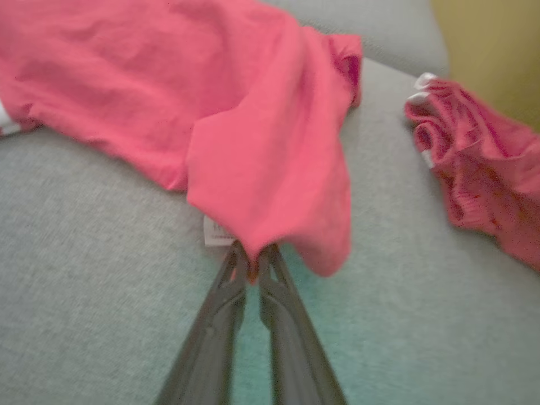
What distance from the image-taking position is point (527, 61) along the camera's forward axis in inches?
17.38

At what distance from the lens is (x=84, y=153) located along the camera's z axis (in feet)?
0.512

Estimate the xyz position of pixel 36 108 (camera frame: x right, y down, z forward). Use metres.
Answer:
(-0.134, -0.055, 0.151)

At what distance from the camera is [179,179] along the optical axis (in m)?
0.154

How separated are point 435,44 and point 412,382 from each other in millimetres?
598

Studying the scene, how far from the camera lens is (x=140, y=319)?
4.80 inches

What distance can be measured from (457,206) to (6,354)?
268 mm

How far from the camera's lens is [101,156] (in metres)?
0.158

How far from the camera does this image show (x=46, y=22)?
0.171 meters

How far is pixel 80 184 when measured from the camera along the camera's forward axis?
0.146 m

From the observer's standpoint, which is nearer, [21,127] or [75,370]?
[75,370]

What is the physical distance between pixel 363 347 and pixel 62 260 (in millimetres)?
159

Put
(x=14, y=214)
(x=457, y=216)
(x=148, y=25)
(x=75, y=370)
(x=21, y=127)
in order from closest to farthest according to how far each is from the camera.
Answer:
(x=75, y=370)
(x=14, y=214)
(x=21, y=127)
(x=148, y=25)
(x=457, y=216)

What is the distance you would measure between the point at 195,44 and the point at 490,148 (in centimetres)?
18.9

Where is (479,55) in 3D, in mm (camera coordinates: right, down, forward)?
(370, -259, 522)

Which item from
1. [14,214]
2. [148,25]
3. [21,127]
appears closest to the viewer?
[14,214]

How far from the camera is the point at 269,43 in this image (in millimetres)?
167

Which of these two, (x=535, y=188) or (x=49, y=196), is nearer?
(x=49, y=196)

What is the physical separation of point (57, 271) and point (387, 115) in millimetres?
277

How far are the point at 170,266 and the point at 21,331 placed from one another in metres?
0.070

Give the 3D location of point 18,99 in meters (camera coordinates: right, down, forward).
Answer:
(-0.145, -0.060, 0.149)

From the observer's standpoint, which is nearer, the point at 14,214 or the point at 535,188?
the point at 14,214

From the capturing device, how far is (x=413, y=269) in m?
0.175
